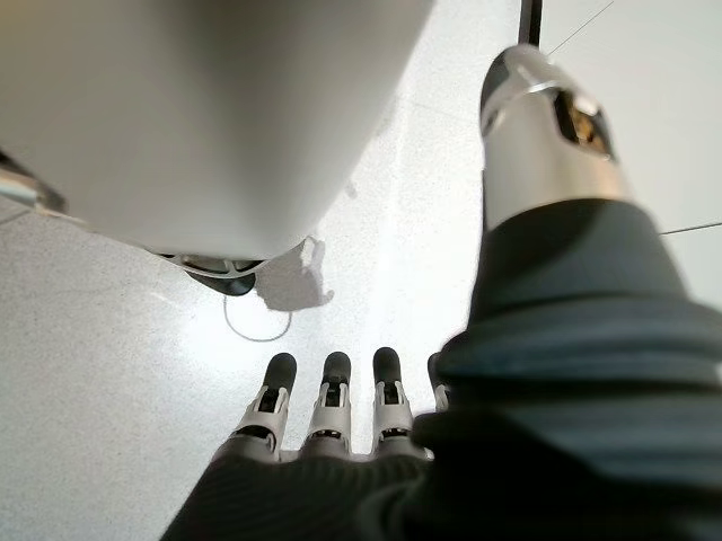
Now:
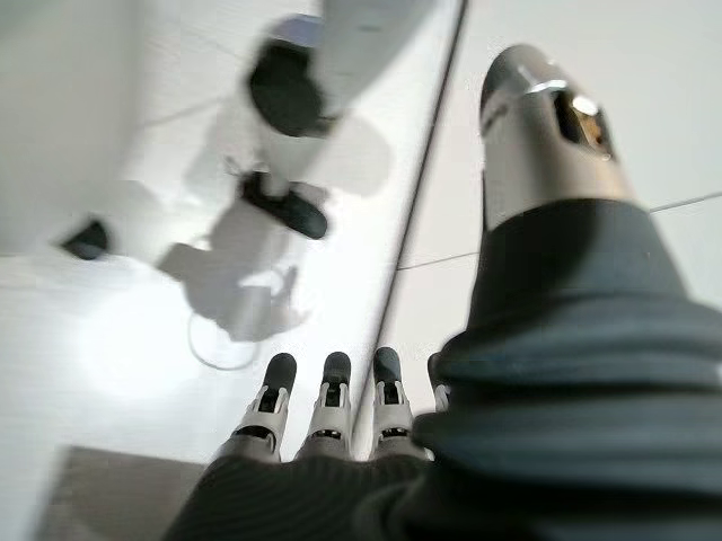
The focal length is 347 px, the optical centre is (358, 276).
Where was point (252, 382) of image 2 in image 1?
hidden
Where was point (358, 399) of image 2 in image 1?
hidden
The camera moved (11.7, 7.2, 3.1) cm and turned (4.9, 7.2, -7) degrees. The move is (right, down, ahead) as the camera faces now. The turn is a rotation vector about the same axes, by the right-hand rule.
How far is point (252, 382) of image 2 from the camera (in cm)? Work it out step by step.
In image 1: hidden, so can't triangulate
Depth by eye ≈ 60.1 cm
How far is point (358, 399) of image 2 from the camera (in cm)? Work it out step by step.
In image 1: hidden, so can't triangulate
Depth by eye ≈ 66.1 cm
